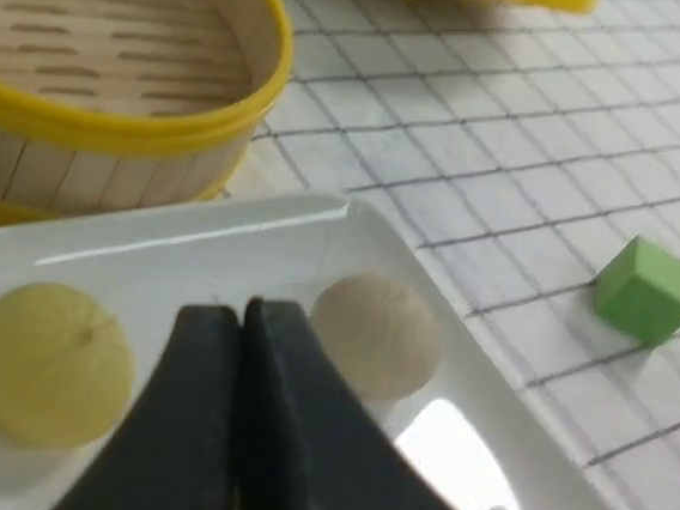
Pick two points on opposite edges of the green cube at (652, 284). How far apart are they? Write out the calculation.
Actual span: about 4.3 cm
Edges: (623, 331), (671, 254)
Span in the image = sqrt((671 - 623)^2 + (331 - 254)^2) = 91 px
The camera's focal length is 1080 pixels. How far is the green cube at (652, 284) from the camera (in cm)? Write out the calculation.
Distance from the camera = focal length * actual span / span in the image = 1080 * 4.3 / 91 = 51.0 cm
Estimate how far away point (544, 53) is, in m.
0.731
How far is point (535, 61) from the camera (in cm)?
71.7
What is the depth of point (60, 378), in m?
0.337
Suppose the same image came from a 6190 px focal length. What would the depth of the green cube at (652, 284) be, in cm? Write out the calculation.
Distance from the camera = focal length * actual span / span in the image = 6190 * 4.3 / 91 = 292.5 cm
